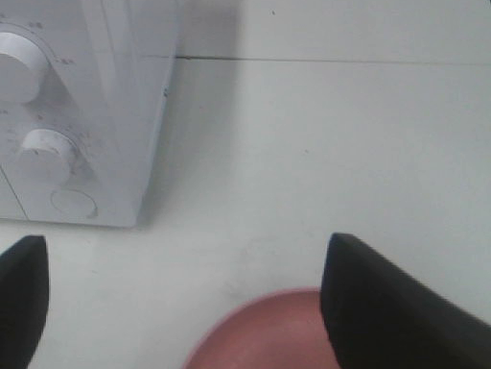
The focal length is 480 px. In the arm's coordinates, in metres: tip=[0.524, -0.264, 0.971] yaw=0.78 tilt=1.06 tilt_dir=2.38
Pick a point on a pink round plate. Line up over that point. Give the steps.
Pink round plate: pixel (270, 347)
Where the gripper would land: below the image
Offset right in the image ~ 0.052 m
Offset up in the image ~ 0.053 m
Image right, in the arm's axes = (cos(yaw), sin(yaw)) = (cos(0.78), sin(0.78)) = (0.711, 0.703)
Image up, in the arm's axes = (-sin(yaw), cos(yaw)) = (-0.703, 0.711)
Move = offset right * image right + offset up * image up = 0.052 * (0.711, 0.703) + 0.053 * (-0.703, 0.711) = (0.000, 0.074) m
New position = tip + move = (0.524, -0.264) + (0.000, 0.074) = (0.524, -0.190) m
Distance to move = sqrt(0.000**2 + 0.074**2) = 0.074 m
Lined up before moving (within 0.02 m)? 0.074 >= 0.02, so no
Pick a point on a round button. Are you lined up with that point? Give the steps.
Round button: pixel (10, 65)
Where the gripper would land: below the image
Offset right in the image ~ -0.095 m
Offset up in the image ~ 0.147 m
Image right, in the arm's axes = (cos(yaw), sin(yaw)) = (cos(0.78), sin(0.78)) = (0.711, 0.703)
Image up, in the arm's axes = (-sin(yaw), cos(yaw)) = (-0.703, 0.711)
Move = offset right * image right + offset up * image up = -0.095 * (0.711, 0.703) + 0.147 * (-0.703, 0.711) = (-0.171, 0.038) m
New position = tip + move = (0.524, -0.264) + (-0.171, 0.038) = (0.353, -0.226) m
Distance to move = sqrt((-0.171)**2 + 0.038**2) = 0.175 m
Lined up (within 0.02 m)? 0.175 >= 0.02, so no
